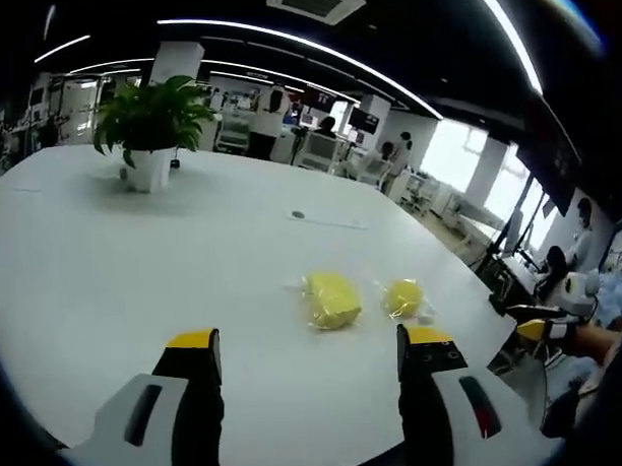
### Am I right that the point at <220, 74> is closer to the camera than the point at <365, 283>, or not? Write 1 for yes and 0 for no.
0

### Between the point at <425, 333> and the point at <316, 120>, what's closest to the camera?
the point at <425, 333>

### hey which is further back, the point at <392, 154> or the point at <403, 187>
the point at <403, 187>

